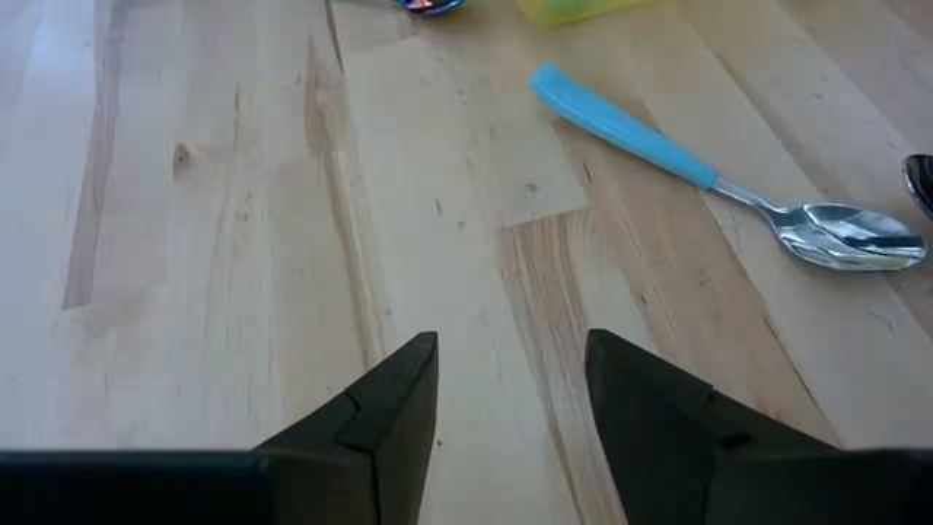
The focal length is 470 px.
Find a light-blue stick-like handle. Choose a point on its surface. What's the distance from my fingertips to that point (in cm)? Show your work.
Where the fingertips would meet: pixel (514, 349), depth ~ 11.0 cm
Light-blue stick-like handle: pixel (575, 102), depth ~ 20.1 cm
Forward = object depth - fingertip depth = 20.1 - 11.0 = 9.1 cm
Right of the fingertips ~ 3.4 cm
Down from the fingertips ~ -8.9 cm
Distance = sqrt(forward**2 + right**2 + down**2) = sqrt(9.1**2 + 3.4**2 + (-8.9)**2) = 13.2 cm
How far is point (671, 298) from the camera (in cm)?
17.1
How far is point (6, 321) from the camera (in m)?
0.190
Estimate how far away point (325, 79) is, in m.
0.240
